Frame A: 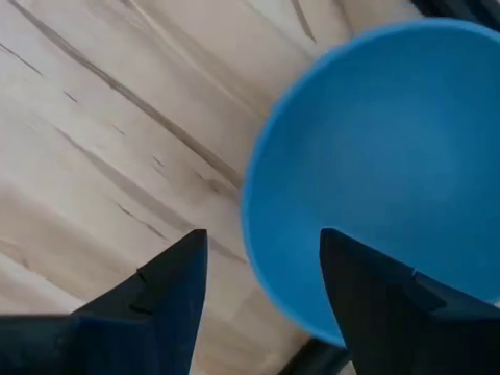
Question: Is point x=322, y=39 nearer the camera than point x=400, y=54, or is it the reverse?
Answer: point x=400, y=54

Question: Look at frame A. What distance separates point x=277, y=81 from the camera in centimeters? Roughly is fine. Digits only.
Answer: 20

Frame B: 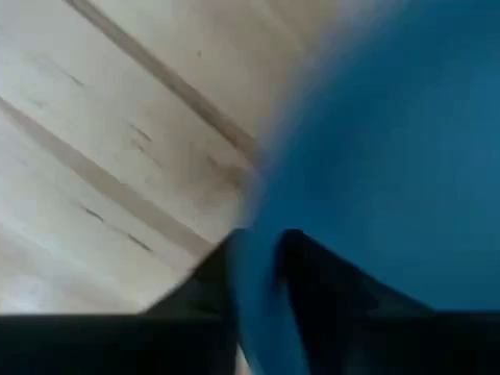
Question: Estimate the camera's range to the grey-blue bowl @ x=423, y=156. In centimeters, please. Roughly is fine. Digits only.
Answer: 13

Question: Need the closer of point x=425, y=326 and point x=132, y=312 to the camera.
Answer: point x=425, y=326

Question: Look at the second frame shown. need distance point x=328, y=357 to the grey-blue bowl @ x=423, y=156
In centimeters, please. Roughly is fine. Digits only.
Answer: 9

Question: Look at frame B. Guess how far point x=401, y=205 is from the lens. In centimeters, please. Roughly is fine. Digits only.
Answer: 13

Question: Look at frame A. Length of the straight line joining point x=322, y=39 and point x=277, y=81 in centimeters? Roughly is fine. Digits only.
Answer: 3

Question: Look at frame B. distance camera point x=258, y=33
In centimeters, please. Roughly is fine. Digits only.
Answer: 12

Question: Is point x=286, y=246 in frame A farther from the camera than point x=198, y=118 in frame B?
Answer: Yes

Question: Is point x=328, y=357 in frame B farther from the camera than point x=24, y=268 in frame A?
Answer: No

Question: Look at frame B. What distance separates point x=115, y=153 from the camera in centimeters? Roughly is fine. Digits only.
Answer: 13

